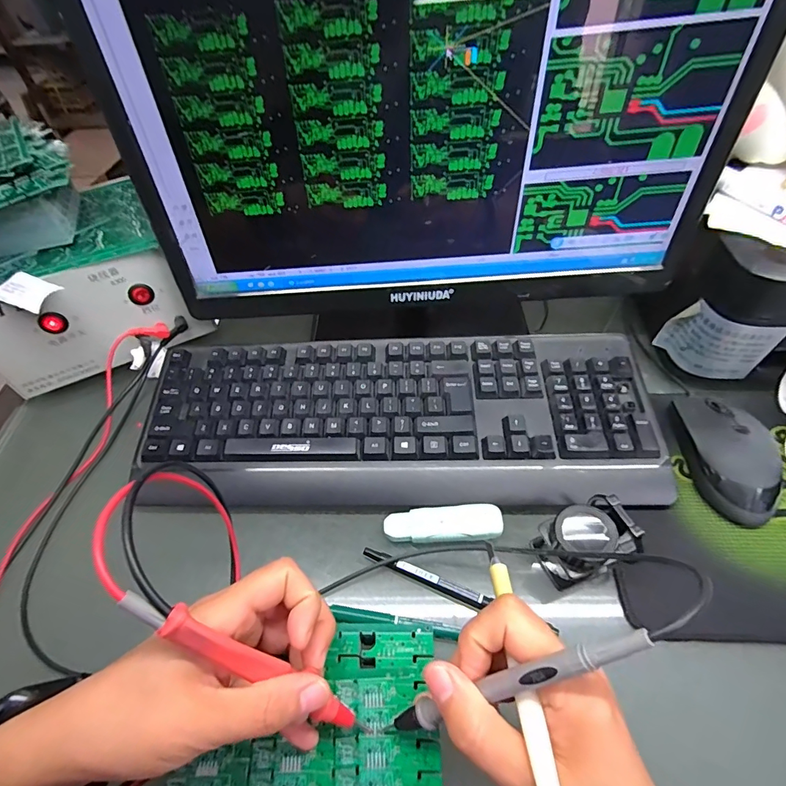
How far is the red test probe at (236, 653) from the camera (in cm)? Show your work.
Edge pixels: (124, 594), (355, 719)
True span: about 11.8 cm
Span in the image = sqrt((355 - 124)^2 + (719 - 594)^2) = 263 px
Focal length: about 430 px
Distance from the camera = focal length * true span / span in the image = 430 * 11.8 / 263 = 19.3 cm
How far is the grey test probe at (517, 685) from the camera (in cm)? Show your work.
Edge pixels: (385, 728), (647, 630)
True span: about 12.3 cm
Span in the image = sqrt((647 - 385)^2 + (728 - 630)^2) = 280 px
Distance from the camera = focal length * true span / span in the image = 430 * 12.3 / 280 = 18.9 cm
